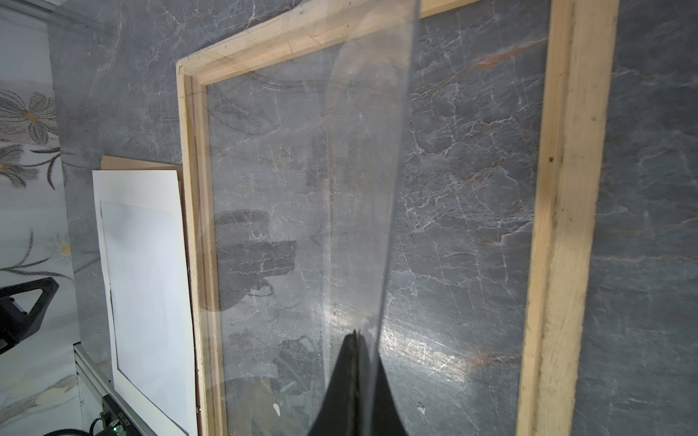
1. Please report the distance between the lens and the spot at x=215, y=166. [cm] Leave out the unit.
26.8
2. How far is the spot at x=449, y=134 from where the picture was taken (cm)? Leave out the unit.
15.1
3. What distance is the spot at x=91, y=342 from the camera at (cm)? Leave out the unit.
56.1
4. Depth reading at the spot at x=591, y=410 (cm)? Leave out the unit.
13.0
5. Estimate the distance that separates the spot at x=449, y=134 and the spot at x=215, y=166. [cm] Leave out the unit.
24.2
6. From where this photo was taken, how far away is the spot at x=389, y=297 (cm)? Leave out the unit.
18.1
